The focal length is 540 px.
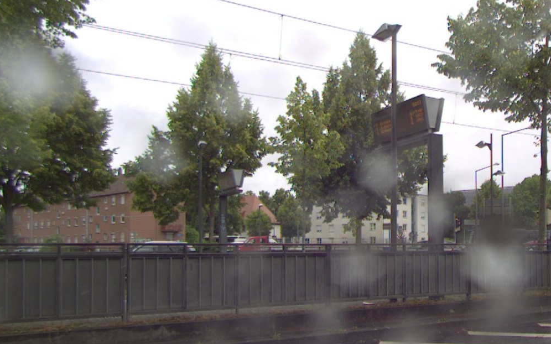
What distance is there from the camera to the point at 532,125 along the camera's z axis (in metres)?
11.1

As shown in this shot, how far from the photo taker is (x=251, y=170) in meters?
32.0

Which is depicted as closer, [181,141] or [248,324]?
[248,324]

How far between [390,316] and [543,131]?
18.1ft

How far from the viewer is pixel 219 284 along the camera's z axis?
7490 millimetres

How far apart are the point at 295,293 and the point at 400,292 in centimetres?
192

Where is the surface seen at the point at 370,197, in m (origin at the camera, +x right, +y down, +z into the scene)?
(7.16, 1.77, 40.27)

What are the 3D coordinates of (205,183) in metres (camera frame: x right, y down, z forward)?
(-4.05, 0.70, 33.58)

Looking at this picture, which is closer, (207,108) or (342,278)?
(342,278)

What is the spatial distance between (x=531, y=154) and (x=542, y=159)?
0.26m

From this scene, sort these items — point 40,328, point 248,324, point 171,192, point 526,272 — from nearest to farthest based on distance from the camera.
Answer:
point 40,328, point 248,324, point 526,272, point 171,192

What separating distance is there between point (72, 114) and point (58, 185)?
6.68 m

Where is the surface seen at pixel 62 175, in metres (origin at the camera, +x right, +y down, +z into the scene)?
(-10.53, 0.27, 29.59)

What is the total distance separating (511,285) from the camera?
9495 mm

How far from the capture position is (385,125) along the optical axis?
411 inches

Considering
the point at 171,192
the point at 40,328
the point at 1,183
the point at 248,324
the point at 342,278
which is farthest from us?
the point at 171,192

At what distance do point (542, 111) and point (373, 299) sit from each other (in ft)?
19.1

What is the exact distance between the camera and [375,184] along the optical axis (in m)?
34.9

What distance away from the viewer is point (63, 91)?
89.8 feet

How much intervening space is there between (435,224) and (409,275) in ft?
3.37

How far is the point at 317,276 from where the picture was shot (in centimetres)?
794

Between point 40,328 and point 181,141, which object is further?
point 181,141

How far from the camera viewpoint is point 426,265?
889cm
